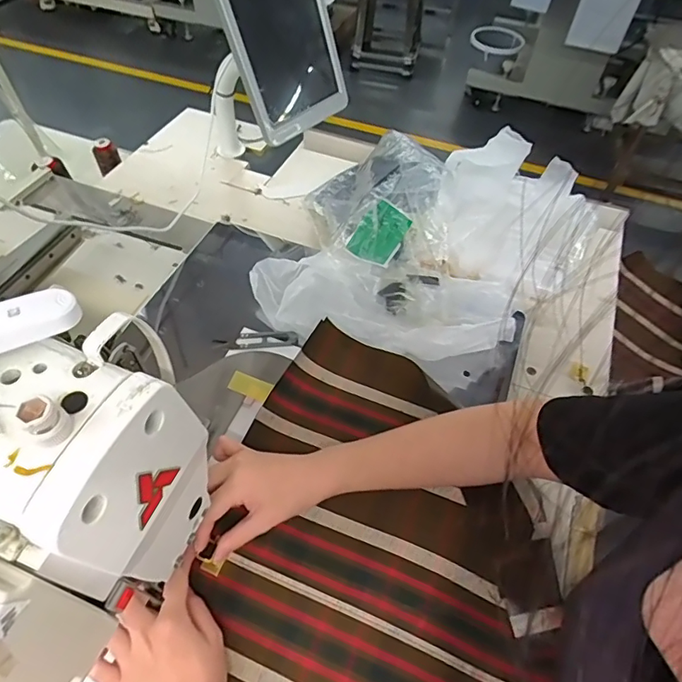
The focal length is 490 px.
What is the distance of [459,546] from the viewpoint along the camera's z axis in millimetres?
456

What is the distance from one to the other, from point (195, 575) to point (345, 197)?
1.615 feet

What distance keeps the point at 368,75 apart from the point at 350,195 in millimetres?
2234

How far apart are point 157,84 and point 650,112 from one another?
2.340 m

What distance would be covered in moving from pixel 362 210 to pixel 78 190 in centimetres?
46.8

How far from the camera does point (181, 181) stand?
0.790 m

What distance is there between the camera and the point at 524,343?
25.04 inches

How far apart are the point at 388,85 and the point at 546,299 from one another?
231.6 cm

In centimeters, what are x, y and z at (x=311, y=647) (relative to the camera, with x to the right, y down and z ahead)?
(-2.4, 25.1, 40.4)

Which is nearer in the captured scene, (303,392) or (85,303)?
(303,392)

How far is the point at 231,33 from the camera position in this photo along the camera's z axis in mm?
560

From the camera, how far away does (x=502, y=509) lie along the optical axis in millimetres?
470

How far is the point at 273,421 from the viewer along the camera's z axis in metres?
0.523

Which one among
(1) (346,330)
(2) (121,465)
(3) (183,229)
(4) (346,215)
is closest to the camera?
(2) (121,465)

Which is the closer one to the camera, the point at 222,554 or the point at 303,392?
the point at 222,554

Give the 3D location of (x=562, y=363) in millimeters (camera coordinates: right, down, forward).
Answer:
(277, 29, 616)

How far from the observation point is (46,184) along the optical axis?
30.44 inches

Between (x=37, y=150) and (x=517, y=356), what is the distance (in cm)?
93.9

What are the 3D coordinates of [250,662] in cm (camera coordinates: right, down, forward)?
(-7.4, 26.1, 40.0)

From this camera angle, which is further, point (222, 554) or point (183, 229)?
point (183, 229)

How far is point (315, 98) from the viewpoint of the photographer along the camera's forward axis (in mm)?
684

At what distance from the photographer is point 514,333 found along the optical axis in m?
0.586

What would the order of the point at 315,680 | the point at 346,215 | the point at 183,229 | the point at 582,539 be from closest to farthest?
the point at 315,680 → the point at 582,539 → the point at 346,215 → the point at 183,229
